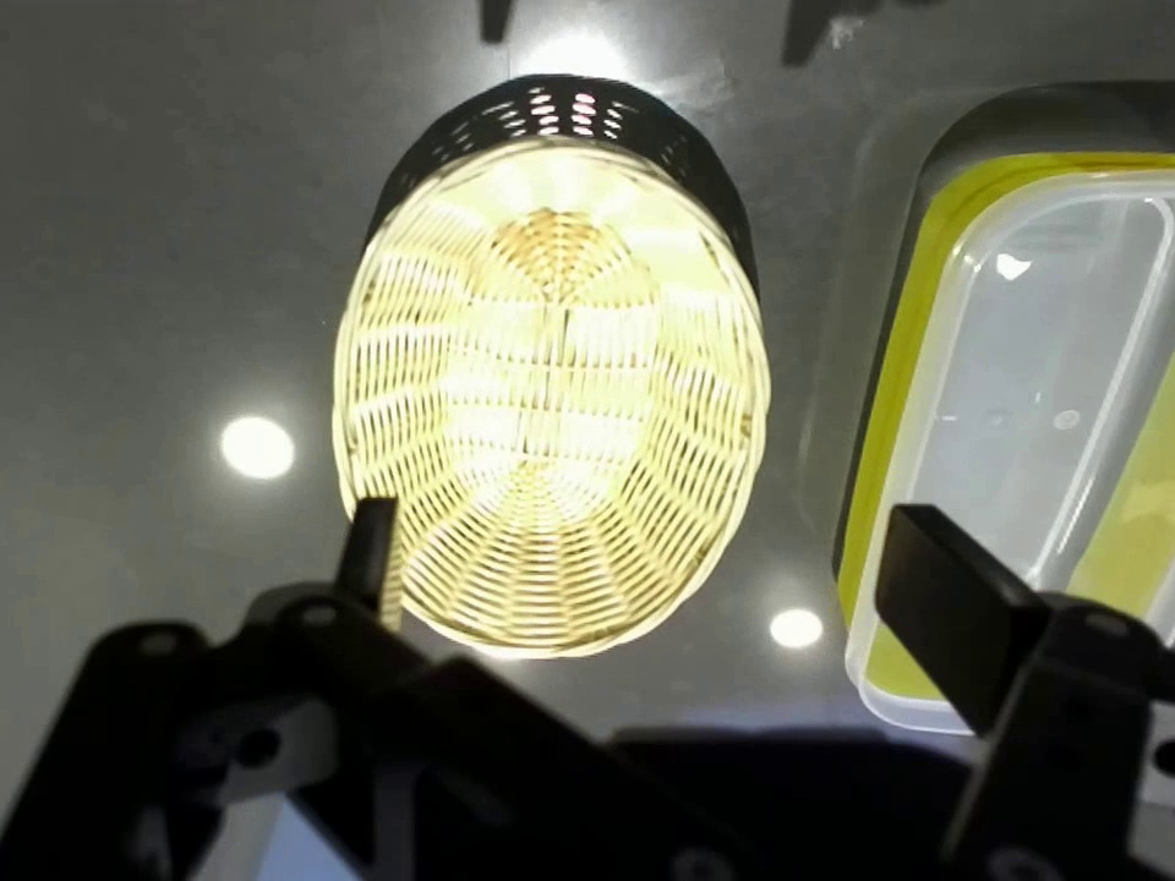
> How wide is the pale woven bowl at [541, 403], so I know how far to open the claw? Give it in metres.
0.162 metres
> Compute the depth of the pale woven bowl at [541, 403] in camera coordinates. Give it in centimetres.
39.6 centimetres
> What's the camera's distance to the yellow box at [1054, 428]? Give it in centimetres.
37.2 centimetres
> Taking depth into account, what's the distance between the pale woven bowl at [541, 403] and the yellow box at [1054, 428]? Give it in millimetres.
212 millimetres
